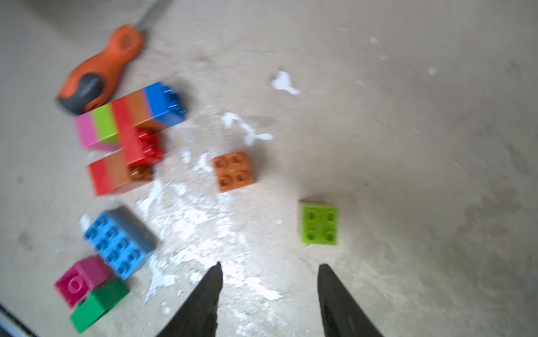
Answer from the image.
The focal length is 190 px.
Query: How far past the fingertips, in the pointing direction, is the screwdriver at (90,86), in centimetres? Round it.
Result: 15
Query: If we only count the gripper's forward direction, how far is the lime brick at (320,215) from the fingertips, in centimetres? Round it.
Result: 7
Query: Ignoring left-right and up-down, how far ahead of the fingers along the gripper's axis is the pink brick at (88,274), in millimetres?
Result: 64
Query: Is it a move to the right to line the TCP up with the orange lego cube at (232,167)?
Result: no
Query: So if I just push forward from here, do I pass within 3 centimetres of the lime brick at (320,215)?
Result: no
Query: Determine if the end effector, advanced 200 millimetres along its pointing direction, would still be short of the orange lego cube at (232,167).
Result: no
